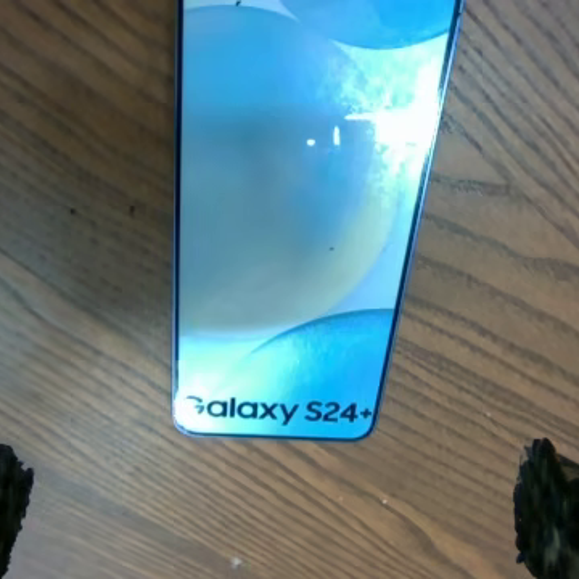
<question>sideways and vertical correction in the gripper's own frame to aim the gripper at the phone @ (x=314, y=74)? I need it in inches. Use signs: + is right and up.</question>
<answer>0.4, 2.5</answer>
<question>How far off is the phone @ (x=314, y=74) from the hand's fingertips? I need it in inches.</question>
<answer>4.1</answer>
